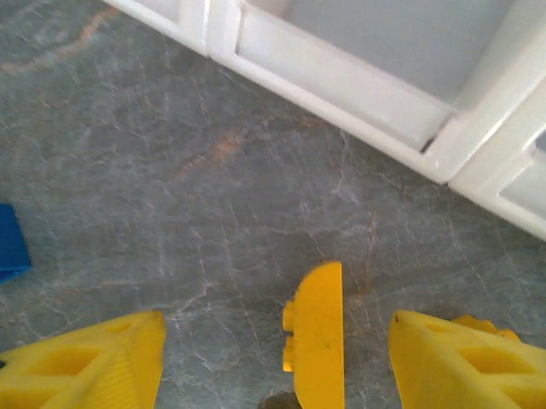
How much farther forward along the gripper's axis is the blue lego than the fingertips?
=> Roughly 7.5 cm
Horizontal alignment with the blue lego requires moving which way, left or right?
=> Left
